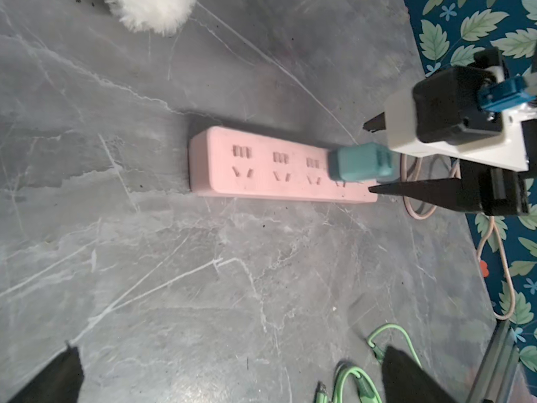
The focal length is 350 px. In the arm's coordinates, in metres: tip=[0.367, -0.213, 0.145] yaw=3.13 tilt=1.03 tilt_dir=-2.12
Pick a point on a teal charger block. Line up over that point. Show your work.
Teal charger block: pixel (358, 164)
Where the gripper would land: (81, 340)
Offset right in the image ≈ 0.196 m
Offset up in the image ≈ 0.125 m
Image right, in the arm's axes = (cos(yaw), sin(yaw)) = (cos(3.13), sin(3.13)) = (-1.000, 0.012)
Image up, in the arm's axes = (-sin(yaw), cos(yaw)) = (-0.012, -1.000)
Move = offset right * image right + offset up * image up = 0.196 * (-1.000, 0.012) + 0.125 * (-0.012, -1.000) = (-0.198, -0.123) m
New position = tip + move = (0.367, -0.213) + (-0.198, -0.123) = (0.169, -0.336) m
Length of the move = sqrt((-0.198)^2 + (-0.123)^2) = 0.233 m
Already lined up (within 0.02 m)? 0.233 >= 0.02, so no
